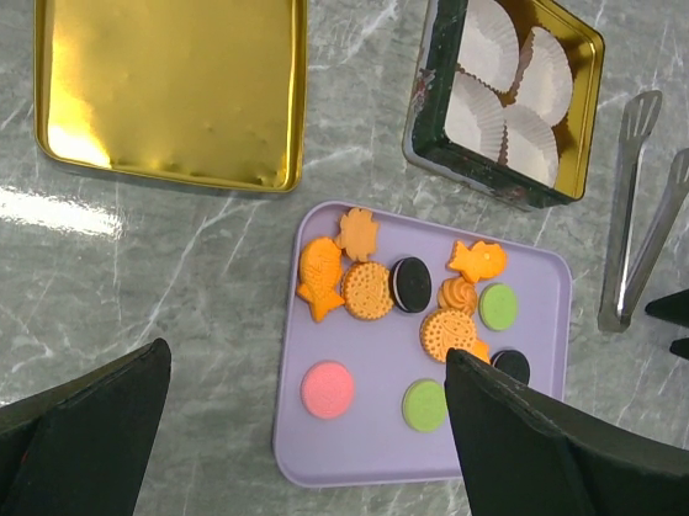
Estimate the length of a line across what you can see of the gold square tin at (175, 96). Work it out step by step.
True size ≈ 18.3 cm
Edges: (35, 96), (305, 96)
Size in the image = 305 - 35 = 270 px
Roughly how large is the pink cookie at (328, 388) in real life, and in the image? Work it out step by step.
True size ≈ 4.3 cm
Edges: (308, 410), (347, 370)
Size in the image = sqrt((347 - 308)^2 + (410 - 370)^2) = 56 px
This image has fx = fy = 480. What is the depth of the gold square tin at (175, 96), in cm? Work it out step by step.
Depth = focal length * true size / size in the image = 480 * 18.3 / 270 = 32.5 cm
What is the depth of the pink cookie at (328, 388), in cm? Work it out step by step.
Depth = focal length * true size / size in the image = 480 * 4.3 / 56 = 36.9 cm
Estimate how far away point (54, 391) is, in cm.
10.3
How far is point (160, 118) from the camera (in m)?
0.327
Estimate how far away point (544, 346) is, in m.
0.488
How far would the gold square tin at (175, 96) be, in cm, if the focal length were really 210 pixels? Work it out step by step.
Depth = focal length * true size / size in the image = 210 * 18.3 / 270 = 14.2 cm
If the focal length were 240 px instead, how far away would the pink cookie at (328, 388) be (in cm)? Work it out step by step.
Depth = focal length * true size / size in the image = 240 * 4.3 / 56 = 18.4 cm
